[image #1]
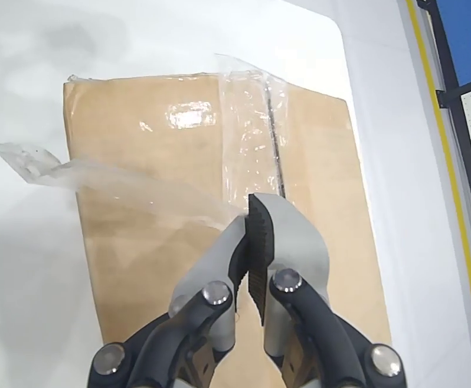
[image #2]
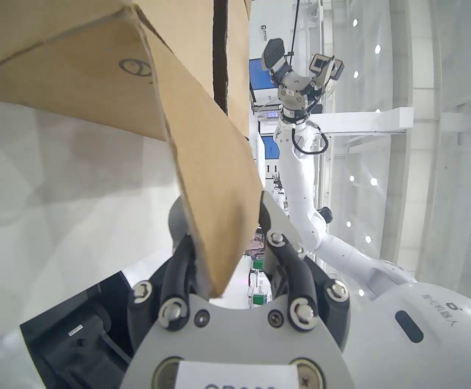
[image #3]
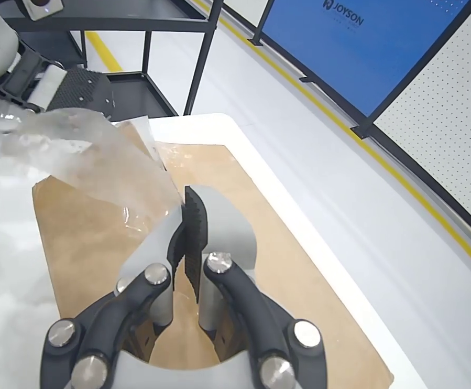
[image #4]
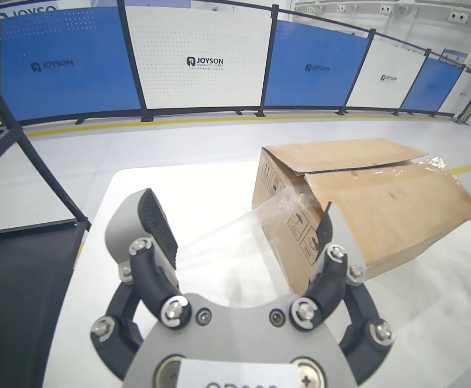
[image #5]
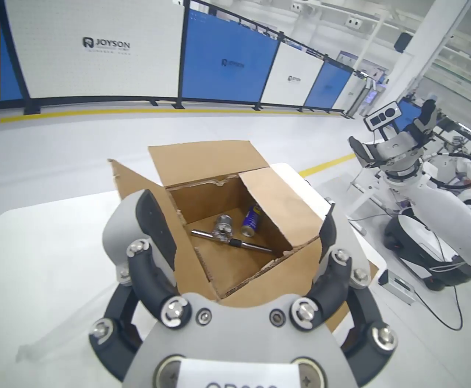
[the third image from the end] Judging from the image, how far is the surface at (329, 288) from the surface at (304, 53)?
about 97.6 inches
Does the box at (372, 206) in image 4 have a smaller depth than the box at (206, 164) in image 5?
yes
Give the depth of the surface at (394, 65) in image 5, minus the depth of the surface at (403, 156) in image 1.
103.3 inches
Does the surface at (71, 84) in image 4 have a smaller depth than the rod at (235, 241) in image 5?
no
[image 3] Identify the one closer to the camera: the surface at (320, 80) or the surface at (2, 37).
the surface at (2, 37)
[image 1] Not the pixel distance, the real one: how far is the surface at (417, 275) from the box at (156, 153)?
about 72.9 inches
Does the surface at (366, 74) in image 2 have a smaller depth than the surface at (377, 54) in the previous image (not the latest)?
no
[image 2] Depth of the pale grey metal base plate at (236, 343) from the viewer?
about 2.0 inches
